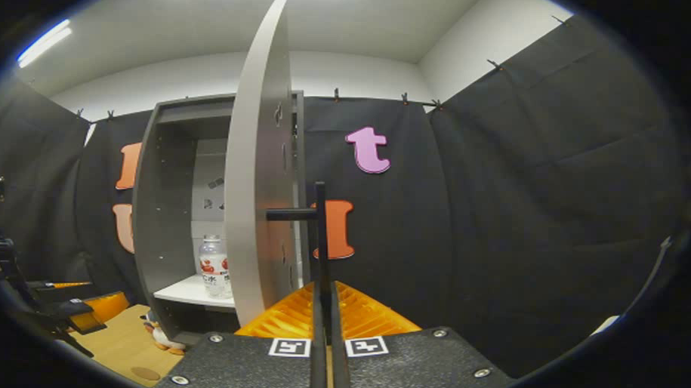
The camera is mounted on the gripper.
Q1. how about the point at 305,310, is it farther than 20cm from the camera
Reply YES or NO.
A1. NO

Q2. I'd like to know the distance between the point at 211,351 and the point at 251,328. Tell me briefly.
A2. Looks like 2.6cm.

Q3. Let me check the distance from the point at 344,346 to the point at 402,338. Tell me briefly.
A3. Somewhere around 2.0cm.

Q4. For this image, is the point at 350,306 less than 17cm away from the camera? Reply YES or NO.
A4. YES

